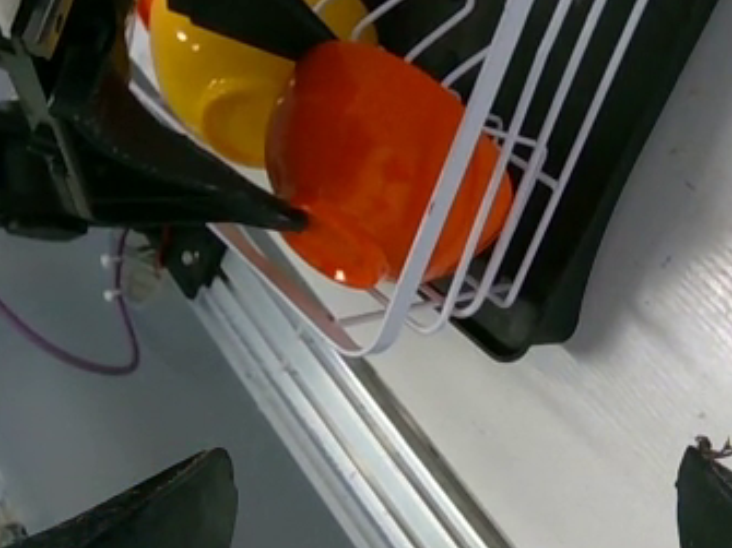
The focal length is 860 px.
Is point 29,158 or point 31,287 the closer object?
point 29,158

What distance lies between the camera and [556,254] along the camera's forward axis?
38.7cm

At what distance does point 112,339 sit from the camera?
0.80 m

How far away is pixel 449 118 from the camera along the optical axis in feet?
1.11

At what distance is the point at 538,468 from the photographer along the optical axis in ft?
1.48

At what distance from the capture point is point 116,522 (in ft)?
0.36

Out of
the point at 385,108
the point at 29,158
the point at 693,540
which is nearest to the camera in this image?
the point at 693,540

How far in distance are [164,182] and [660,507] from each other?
26.9 centimetres

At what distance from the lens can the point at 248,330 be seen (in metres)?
0.65

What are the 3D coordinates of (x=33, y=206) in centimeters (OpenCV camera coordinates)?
(-22.1, -4.4, 62.0)

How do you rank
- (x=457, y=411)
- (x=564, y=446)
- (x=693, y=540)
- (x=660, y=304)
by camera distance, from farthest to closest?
1. (x=457, y=411)
2. (x=564, y=446)
3. (x=660, y=304)
4. (x=693, y=540)

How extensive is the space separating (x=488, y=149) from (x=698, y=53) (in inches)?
4.81

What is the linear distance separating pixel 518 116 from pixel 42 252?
2.229 feet

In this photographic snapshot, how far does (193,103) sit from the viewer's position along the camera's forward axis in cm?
41.5

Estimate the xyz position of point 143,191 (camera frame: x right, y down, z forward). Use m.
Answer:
(-0.079, -0.029, 0.326)

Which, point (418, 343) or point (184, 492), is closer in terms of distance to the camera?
point (184, 492)

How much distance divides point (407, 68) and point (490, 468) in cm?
23.8

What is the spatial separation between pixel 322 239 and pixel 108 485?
559 millimetres

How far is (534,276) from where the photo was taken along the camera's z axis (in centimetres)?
39.4

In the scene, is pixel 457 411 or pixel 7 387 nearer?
pixel 457 411

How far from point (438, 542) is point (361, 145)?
10.68 inches

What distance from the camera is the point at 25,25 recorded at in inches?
10.23

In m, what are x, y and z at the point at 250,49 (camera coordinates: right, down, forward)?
(-0.049, -0.098, 0.398)
